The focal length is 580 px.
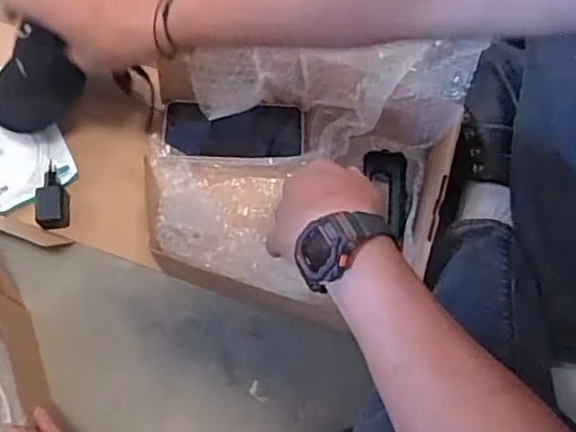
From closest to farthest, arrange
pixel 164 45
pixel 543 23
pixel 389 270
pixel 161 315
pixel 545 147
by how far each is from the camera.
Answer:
pixel 543 23, pixel 389 270, pixel 164 45, pixel 545 147, pixel 161 315

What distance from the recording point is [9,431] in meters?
0.463

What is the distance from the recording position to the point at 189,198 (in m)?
0.656

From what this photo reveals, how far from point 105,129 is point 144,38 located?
0.732 feet

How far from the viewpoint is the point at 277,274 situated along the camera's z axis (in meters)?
0.606

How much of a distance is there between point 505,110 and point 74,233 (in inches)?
19.35

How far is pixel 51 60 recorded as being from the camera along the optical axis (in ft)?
2.065

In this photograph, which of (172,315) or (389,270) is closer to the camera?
(389,270)

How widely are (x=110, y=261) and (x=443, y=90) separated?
0.407 metres

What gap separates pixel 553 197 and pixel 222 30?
1.112 feet

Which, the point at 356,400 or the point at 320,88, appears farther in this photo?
the point at 320,88

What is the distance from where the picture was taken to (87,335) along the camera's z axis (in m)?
0.597

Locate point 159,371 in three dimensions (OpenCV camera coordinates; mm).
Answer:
(-134, 161, 597)

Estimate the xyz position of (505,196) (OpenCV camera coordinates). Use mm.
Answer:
(220, -20, 607)

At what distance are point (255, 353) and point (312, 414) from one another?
0.083 metres

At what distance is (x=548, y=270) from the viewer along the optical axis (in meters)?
0.543

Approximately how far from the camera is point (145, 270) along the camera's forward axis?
0.638 meters

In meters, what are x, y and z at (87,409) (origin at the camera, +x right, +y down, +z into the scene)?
(-0.201, 0.193, 0.569)

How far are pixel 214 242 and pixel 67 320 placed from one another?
0.175 m

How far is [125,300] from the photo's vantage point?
622mm

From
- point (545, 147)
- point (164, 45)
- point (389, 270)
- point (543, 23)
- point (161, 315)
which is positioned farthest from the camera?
point (161, 315)

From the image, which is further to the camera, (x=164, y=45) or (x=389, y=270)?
(x=164, y=45)

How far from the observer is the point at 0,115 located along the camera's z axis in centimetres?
63.6
